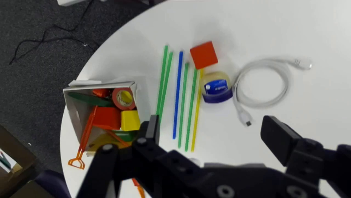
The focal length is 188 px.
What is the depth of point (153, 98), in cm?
52.1
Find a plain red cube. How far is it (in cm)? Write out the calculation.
Location: (203, 55)
Edges: (192, 59), (215, 51)
Size in pixels = √((215 - 192)² + (59 - 51)²) = 24 px
Real size ≈ 5.1 cm
Distance = focal length × real size / size in pixels = 188 × 5.1 / 24 = 39.9 cm
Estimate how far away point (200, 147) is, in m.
0.541
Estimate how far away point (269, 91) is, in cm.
45.5
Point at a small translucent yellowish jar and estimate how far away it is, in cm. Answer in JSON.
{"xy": [216, 87], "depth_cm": 43.3}
